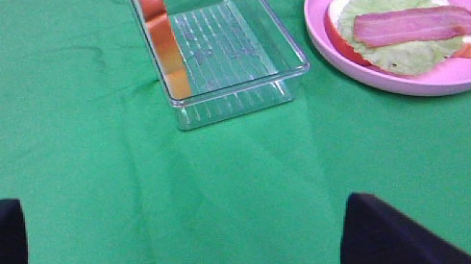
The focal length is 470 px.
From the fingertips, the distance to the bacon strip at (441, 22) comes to 44.9cm.
